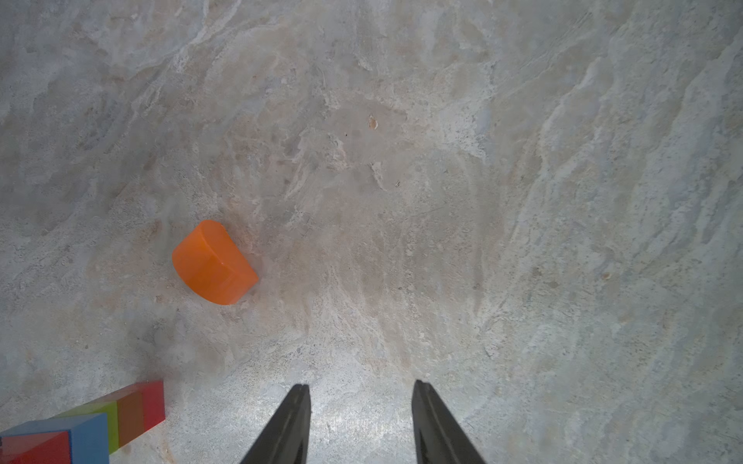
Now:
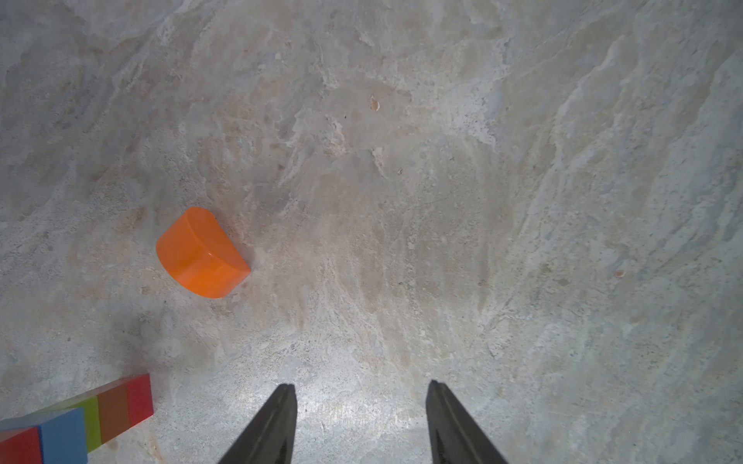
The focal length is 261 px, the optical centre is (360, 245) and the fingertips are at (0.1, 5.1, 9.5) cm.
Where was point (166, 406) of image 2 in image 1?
[178, 410]
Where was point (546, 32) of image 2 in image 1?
[529, 55]
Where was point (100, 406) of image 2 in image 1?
[118, 411]
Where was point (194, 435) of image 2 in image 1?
[204, 438]
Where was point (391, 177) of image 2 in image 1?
[389, 189]
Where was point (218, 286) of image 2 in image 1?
[229, 293]
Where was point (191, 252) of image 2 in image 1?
[204, 262]
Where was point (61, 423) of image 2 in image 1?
[88, 428]
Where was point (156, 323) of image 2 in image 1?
[169, 330]
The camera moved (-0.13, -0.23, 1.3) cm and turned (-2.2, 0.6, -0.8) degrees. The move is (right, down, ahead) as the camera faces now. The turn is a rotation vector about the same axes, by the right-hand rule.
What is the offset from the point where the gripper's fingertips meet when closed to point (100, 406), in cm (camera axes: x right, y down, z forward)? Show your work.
In image 1: (118, 411)
Lens distortion: small
Corrected for the turn = (118, 411) rotated by (2.2, -0.6, 0.8) degrees = (116, 395)
Parallax in x = 116 - 100 = 16 px
Pixels from centre = 116 - 360 = -244 px
Depth = (focal length × move right - pixels from centre × move ahead) / parallax = (261 × (-0.13) - (-244) × 1.3) / 16 = (-33.93 - (-317.2)) / 16 = 283.27 / 16 = 17.7 cm
Right of the camera ≈ -17.7 cm
Down from the camera ≈ 10.2 cm
Offset = (right, down, depth) - fingertips = (-17.7, 10.2, 17.7) - (0.1, 5.1, 9.5) = (-17.8, 5.1, 8.2) cm
Between the fingers? no
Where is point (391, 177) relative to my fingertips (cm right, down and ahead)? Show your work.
In image 1: (389, 189)
Lens distortion: small
Corrected for the turn = (389, 189) rotated by (2.2, -0.6, 0.8) degrees = (387, 179)
Parallax in x = 387 - 391 = -4 px, too small to triangulate
Depth by eye ≈ 19.8 cm
Right of the camera ≈ 2.3 cm
Down from the camera ≈ -4.8 cm
Offset = (right, down, depth) - fingertips = (2.3, -4.8, 19.8) - (0.1, 5.1, 9.5) = (2.2, -9.9, 10.3) cm
Between the fingers? no
